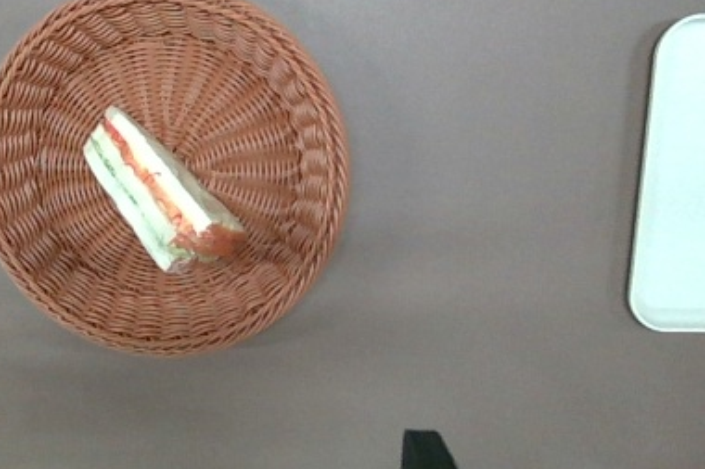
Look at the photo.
1. Robot, how far forward along the tool axis is the round reddish-brown wicker basket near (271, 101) from your fingertips?
44.0 cm
2. How do I get my jaws over to the sandwich? Need all three directions.
left 4.8 cm, up 0.8 cm and forward 35.7 cm
3. From the hand camera, give the round reddish-brown wicker basket's vertical offset from the gripper centerline.
up 7.1 cm
